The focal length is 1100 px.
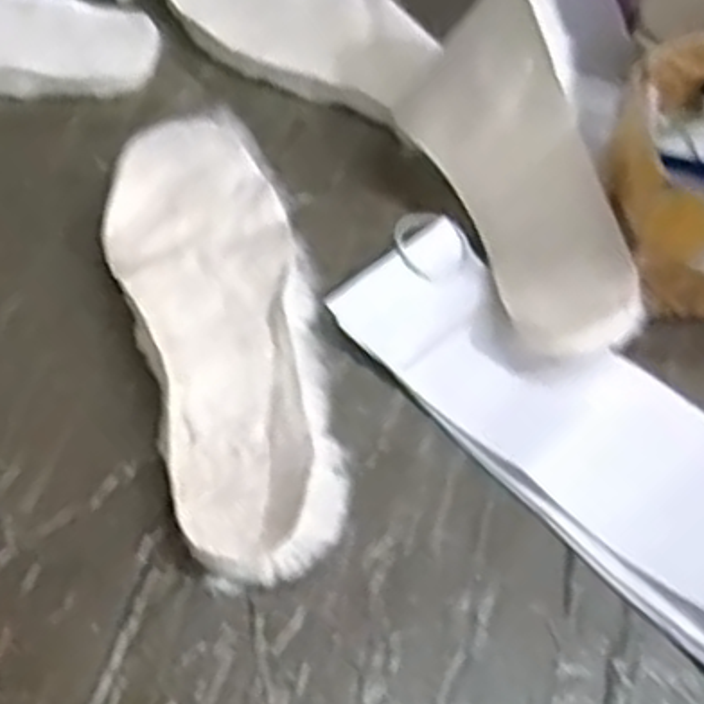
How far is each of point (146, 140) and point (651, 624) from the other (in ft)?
1.179

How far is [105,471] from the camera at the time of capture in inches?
19.47

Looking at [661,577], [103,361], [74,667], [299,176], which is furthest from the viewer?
[299,176]

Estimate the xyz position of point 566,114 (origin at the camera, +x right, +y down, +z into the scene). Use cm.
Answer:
(10.8, -12.0, 57.2)

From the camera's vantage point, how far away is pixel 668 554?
19.12 inches

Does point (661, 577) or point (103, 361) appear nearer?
point (661, 577)

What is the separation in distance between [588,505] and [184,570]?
18.5cm

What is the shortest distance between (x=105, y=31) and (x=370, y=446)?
0.327m

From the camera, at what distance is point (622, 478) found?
0.509 meters

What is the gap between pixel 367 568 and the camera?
475 mm

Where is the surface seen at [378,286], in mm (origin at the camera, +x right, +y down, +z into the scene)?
(13, -33, 566)

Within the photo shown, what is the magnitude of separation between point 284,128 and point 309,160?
29mm

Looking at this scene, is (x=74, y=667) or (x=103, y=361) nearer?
(x=74, y=667)

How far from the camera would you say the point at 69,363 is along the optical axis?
53.0 centimetres

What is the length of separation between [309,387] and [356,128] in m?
0.200

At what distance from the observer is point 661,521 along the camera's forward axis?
49.5cm

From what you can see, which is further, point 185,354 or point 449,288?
point 449,288

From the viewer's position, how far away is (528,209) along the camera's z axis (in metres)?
0.585

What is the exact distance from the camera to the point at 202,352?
0.518 m

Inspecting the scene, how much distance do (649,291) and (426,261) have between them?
11.4 cm

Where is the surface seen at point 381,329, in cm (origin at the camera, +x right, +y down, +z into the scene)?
(1.5, -1.1, 55.2)

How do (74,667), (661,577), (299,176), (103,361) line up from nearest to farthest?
(74,667) < (661,577) < (103,361) < (299,176)

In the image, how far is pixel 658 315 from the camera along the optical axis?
575mm
